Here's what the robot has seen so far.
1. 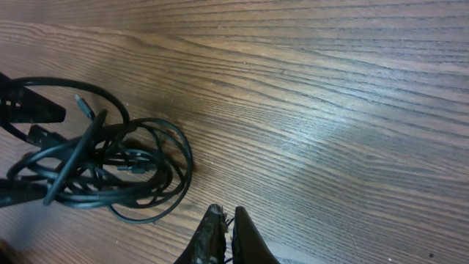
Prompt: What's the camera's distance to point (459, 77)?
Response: About 158 millimeters

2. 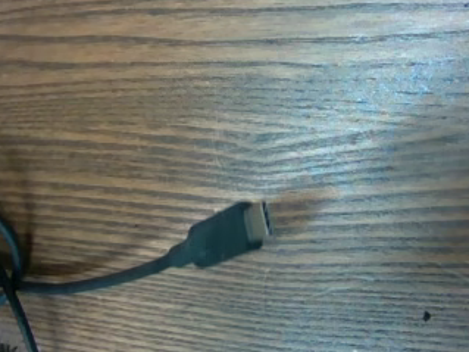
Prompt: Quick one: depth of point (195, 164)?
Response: About 164 millimeters

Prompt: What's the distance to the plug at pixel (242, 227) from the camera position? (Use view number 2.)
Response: About 156 millimeters

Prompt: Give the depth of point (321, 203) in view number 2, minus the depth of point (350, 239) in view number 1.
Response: -31 millimeters

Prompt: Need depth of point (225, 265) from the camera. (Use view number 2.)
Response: About 163 millimeters

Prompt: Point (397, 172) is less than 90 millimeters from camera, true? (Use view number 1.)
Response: No

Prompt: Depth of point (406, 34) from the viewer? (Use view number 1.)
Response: About 170 millimeters

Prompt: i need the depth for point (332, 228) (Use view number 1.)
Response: About 186 millimeters

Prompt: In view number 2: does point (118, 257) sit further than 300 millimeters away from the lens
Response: No

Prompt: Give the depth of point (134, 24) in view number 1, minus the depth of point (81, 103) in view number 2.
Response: 100 millimeters

